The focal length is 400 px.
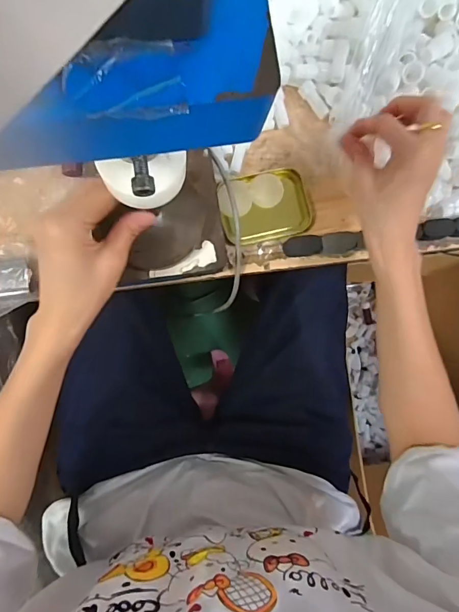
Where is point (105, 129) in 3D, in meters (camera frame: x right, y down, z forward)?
(-0.035, -0.050, 0.114)

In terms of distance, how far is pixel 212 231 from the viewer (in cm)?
38.3

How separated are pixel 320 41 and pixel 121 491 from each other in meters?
0.555

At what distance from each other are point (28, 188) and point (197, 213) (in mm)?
179

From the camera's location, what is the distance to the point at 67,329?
1.037ft

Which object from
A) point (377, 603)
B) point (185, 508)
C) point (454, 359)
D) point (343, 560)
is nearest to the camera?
point (377, 603)

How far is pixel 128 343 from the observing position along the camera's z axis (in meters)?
0.535

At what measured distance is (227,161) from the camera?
42.0 cm

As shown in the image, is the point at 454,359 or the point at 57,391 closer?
the point at 57,391

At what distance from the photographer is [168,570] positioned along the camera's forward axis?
0.984ft

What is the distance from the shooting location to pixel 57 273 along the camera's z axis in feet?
0.985

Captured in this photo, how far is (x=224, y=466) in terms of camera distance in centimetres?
50.4

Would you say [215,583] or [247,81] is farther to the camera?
[215,583]

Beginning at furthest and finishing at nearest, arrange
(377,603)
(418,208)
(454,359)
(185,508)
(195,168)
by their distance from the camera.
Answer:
(454,359)
(185,508)
(195,168)
(418,208)
(377,603)

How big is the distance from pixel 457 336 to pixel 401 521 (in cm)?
72.9

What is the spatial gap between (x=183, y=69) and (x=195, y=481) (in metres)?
0.457

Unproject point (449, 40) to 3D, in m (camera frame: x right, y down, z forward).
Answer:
(0.223, -0.270, 0.407)

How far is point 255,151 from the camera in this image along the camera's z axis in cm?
43.1

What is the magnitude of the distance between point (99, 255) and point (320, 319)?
1.167 ft

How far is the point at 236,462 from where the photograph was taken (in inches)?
20.30

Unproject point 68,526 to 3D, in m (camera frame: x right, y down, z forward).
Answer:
(-0.190, 0.259, 0.472)

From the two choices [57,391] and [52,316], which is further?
[57,391]

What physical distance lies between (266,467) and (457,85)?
0.482 m
